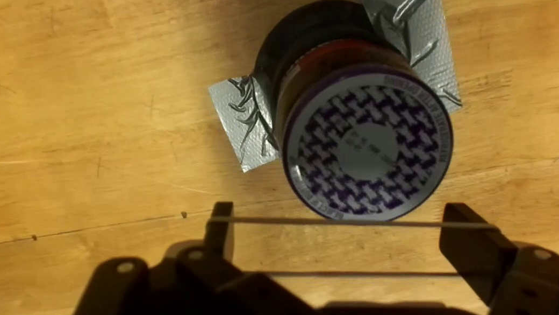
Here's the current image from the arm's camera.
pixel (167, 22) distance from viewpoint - 26.0 centimeters
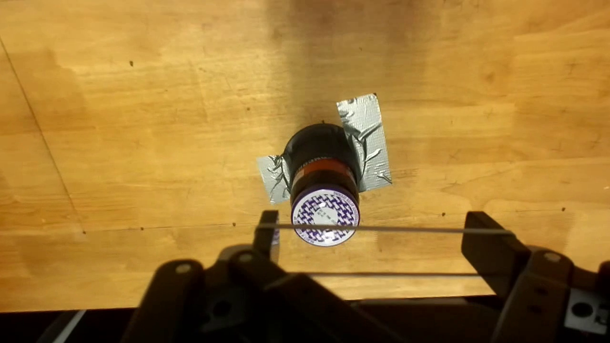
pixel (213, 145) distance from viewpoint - 44.7 centimeters
